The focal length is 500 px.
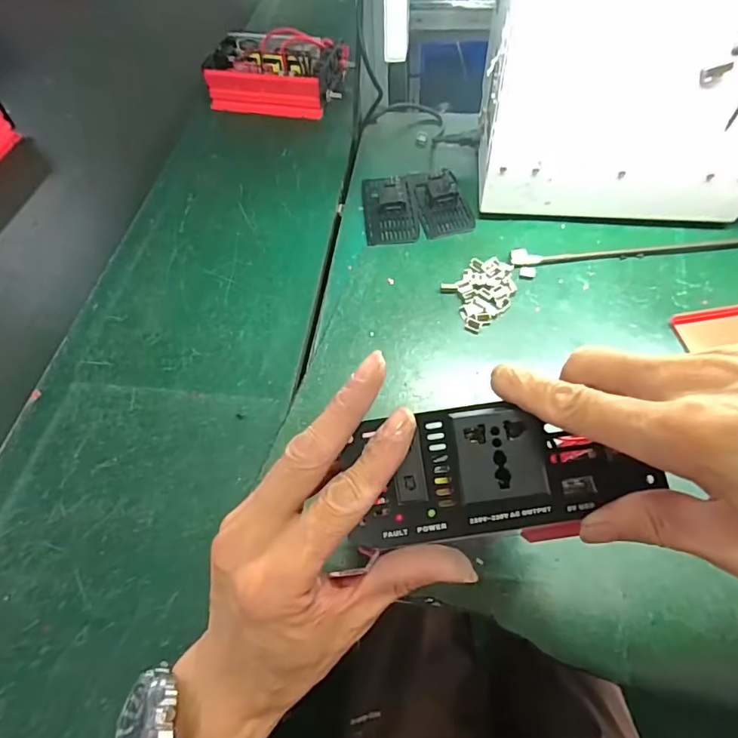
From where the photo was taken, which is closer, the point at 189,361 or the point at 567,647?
the point at 567,647

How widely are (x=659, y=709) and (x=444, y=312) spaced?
0.932m

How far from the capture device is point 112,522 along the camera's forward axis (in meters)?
0.465

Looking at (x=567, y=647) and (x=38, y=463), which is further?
(x=38, y=463)

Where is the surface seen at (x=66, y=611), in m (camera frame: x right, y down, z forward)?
(-0.256, 0.205, 0.424)

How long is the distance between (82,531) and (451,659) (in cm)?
40.8

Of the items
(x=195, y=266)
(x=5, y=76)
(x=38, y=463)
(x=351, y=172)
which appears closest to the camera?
(x=38, y=463)

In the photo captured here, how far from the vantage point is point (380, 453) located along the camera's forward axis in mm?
213

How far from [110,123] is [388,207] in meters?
0.722

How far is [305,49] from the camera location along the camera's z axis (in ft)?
2.810

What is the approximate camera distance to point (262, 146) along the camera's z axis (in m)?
0.790

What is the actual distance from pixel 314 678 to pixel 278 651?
0.029m

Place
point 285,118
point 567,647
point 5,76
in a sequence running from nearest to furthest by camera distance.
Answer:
point 567,647, point 285,118, point 5,76

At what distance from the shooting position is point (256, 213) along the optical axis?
70.5cm

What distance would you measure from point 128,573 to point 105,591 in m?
0.022

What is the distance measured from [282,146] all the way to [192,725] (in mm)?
762

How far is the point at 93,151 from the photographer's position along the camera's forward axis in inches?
36.32

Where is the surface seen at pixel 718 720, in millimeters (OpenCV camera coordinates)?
(646, 650, 927)

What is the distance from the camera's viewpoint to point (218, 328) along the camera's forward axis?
1.945ft

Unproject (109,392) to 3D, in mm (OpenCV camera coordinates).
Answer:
(-283, 26, 546)

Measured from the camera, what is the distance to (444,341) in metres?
0.565

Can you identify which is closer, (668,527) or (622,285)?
(668,527)

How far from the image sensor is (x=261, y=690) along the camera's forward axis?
0.218m
